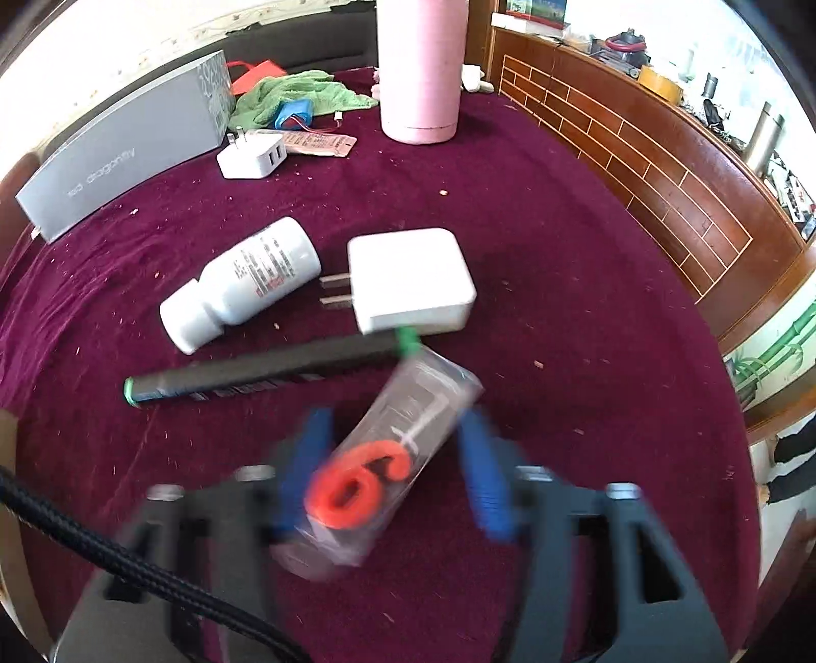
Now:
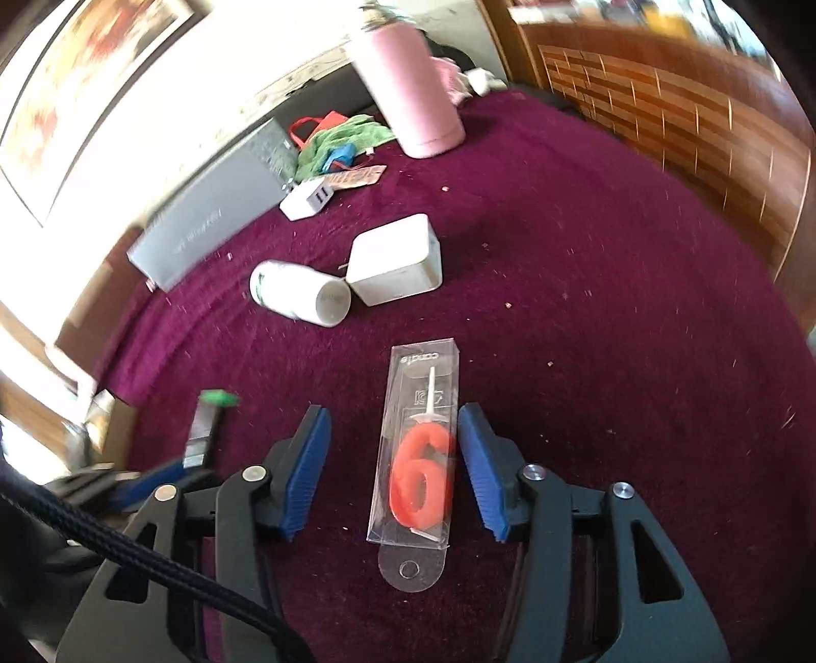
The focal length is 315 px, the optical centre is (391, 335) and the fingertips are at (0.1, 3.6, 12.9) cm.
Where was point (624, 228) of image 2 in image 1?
[631, 297]
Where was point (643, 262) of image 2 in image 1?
[648, 338]
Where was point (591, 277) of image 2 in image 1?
[609, 345]
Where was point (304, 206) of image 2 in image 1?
[251, 165]
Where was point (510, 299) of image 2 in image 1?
[538, 357]
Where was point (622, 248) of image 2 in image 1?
[630, 318]
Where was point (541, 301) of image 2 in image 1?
[566, 364]
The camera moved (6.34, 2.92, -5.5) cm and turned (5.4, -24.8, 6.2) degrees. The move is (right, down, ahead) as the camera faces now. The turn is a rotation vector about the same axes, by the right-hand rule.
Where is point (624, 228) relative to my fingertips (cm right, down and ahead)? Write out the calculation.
Same point in image 1: (631, 297)
Lens distortion: too large to triangulate
Estimated depth ≈ 13.6 cm
Right of the camera ≈ 13.3 cm
Down from the camera ≈ -6.1 cm
From the fingertips = (right, down, depth) - fingertips = (13.3, -6.1, 13.6) - (0.1, 3.6, 12.9) = (13.2, -9.7, 0.7) cm
Between the fingers? no
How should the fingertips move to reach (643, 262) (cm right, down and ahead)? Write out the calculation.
Same point in image 1: (648, 338)
Lens distortion: too large to triangulate
Estimated depth ≈ 12.1 cm
Right of the camera ≈ 13.0 cm
Down from the camera ≈ -3.8 cm
From the fingertips = (right, down, depth) - fingertips = (13.0, -3.8, 12.1) - (0.1, 3.6, 12.9) = (12.9, -7.4, -0.8) cm
Between the fingers? no
